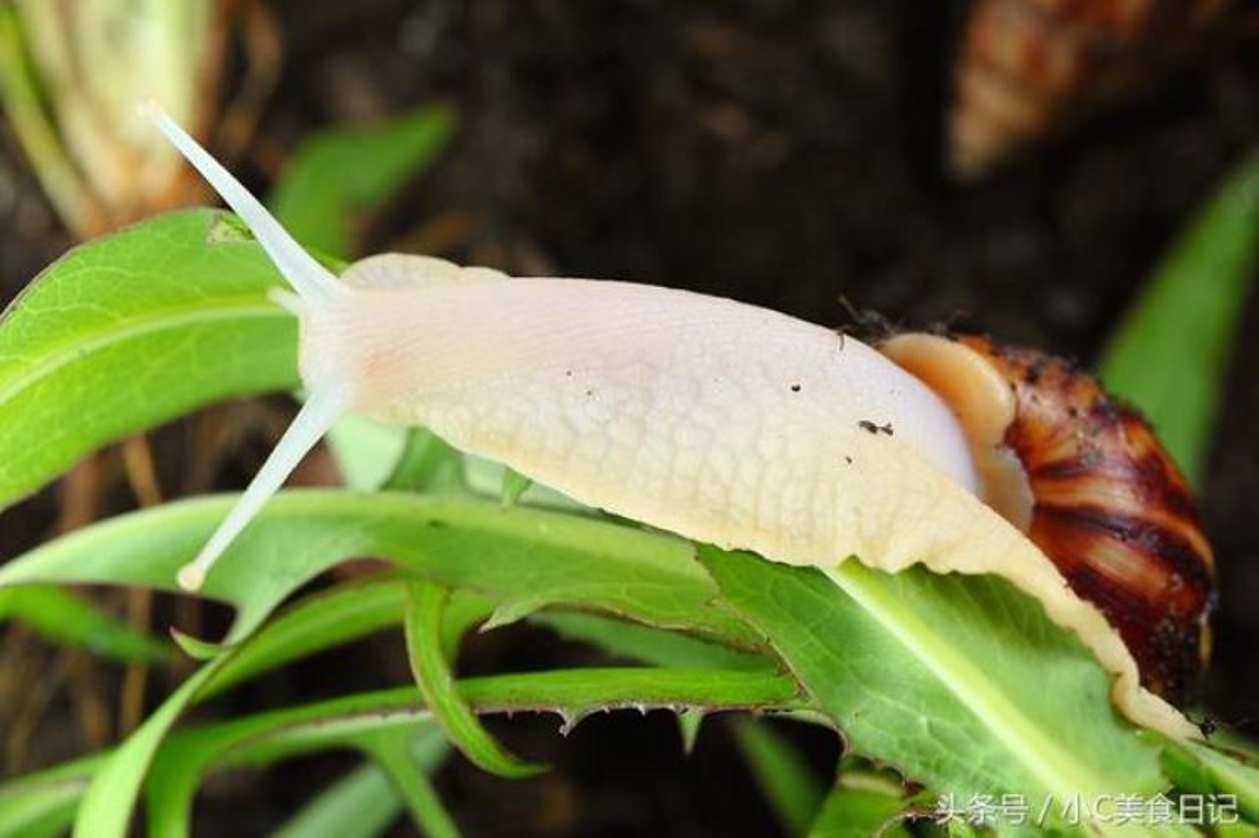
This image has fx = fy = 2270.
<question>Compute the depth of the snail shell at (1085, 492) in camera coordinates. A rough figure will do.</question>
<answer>Maybe 21 centimeters.</answer>
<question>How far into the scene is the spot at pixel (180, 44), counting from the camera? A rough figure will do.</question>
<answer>29 centimeters.</answer>
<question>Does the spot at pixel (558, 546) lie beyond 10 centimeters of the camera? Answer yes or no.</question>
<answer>Yes.</answer>
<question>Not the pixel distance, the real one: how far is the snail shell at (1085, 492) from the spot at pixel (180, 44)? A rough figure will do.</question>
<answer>Looks like 14 centimeters.</answer>
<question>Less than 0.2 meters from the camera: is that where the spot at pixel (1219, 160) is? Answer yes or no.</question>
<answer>No.</answer>
